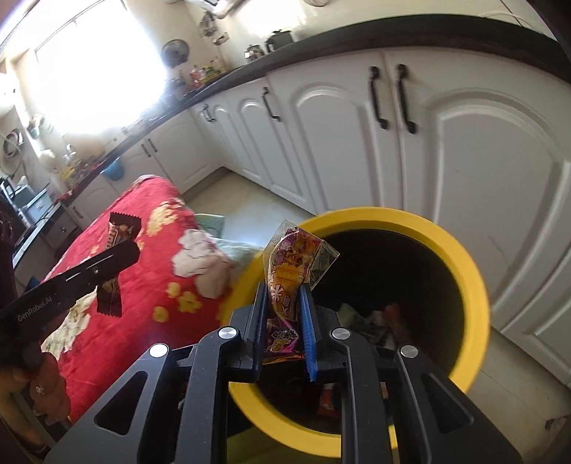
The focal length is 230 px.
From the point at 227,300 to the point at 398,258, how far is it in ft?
0.712

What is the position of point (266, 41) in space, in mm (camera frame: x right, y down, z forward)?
(-95, -1003, 867)

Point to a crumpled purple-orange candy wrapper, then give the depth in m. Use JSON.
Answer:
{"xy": [292, 261], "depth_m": 0.127}

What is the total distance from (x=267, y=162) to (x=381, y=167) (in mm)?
626

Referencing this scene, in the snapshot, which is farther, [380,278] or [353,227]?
[380,278]

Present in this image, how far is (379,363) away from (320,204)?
79.1 centimetres

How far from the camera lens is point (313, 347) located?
7.3cm

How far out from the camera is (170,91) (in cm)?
161.4

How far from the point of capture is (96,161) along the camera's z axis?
1.478 m

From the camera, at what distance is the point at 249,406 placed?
0.150 m

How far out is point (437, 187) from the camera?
356mm

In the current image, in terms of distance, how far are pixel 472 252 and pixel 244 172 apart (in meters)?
1.302

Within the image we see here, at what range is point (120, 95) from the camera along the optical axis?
1.392 metres

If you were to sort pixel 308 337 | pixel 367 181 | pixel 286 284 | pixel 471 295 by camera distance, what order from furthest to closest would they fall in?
pixel 367 181 → pixel 471 295 → pixel 286 284 → pixel 308 337

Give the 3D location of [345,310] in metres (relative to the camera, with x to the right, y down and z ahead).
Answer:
(0.108, 0.141, 0.376)

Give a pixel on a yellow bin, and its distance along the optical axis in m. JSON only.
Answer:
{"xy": [464, 272], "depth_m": 0.163}

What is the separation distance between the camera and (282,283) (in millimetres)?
120

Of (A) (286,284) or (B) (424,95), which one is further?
(B) (424,95)

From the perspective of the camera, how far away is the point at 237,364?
2.59 inches
